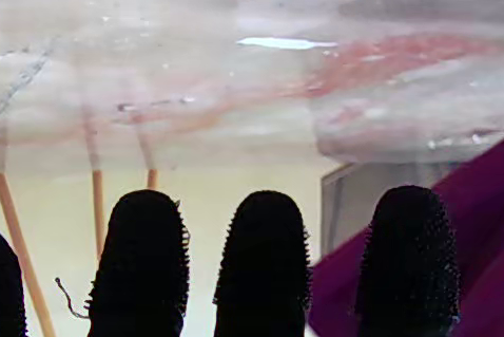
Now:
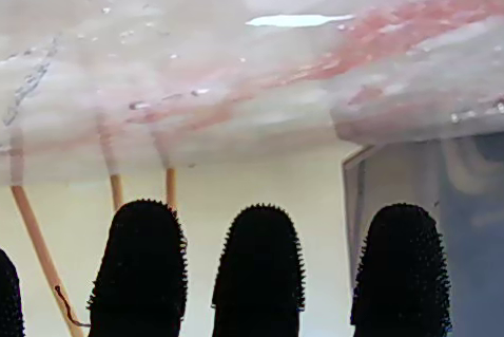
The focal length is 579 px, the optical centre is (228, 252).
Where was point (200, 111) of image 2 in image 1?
[187, 117]
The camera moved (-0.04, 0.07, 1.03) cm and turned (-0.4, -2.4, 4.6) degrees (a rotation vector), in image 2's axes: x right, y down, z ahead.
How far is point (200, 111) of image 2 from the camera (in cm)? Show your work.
In image 1: (187, 117)
Lens distortion: small
With the camera's turn undone = (187, 117) rotated by (0.4, 2.4, -4.6) degrees = (200, 116)
Shift in y = 116 - 111 = 5 px, too small to triangulate
Depth by eye ~ 33.7 cm
